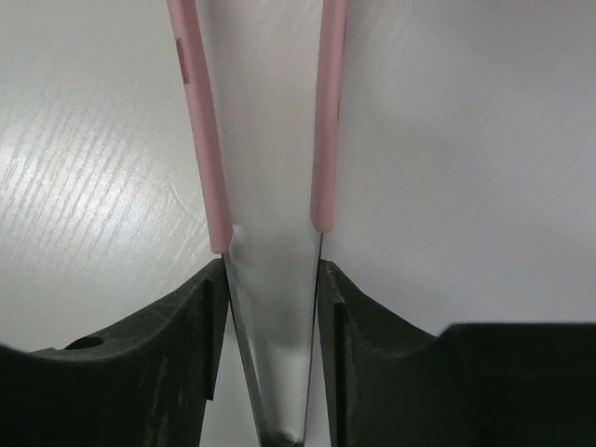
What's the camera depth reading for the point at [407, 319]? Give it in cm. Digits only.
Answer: 17.3
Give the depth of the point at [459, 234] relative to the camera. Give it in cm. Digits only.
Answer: 16.4
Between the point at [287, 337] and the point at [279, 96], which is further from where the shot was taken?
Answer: point at [287, 337]
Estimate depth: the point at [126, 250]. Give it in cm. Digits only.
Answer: 15.2
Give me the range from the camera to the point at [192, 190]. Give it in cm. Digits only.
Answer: 14.8
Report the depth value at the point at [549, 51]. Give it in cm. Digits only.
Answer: 14.7
